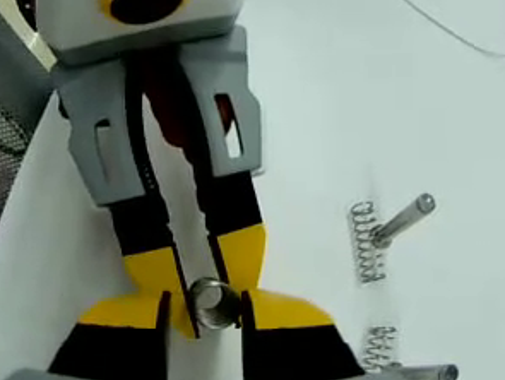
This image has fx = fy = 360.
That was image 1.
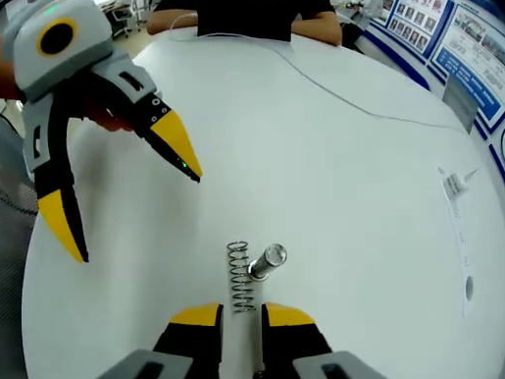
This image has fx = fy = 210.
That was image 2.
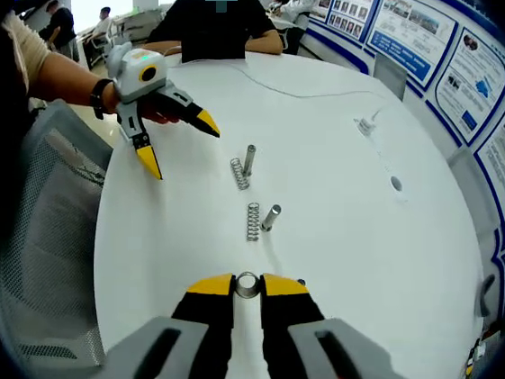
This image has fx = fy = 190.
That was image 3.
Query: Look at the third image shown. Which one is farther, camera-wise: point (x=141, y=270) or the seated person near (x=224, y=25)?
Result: the seated person near (x=224, y=25)
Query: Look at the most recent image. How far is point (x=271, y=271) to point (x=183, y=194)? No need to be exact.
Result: 6 inches
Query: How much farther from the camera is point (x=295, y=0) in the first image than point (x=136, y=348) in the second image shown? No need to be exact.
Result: 9 inches
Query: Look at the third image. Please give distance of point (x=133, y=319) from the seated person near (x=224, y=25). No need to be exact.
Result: 34 inches
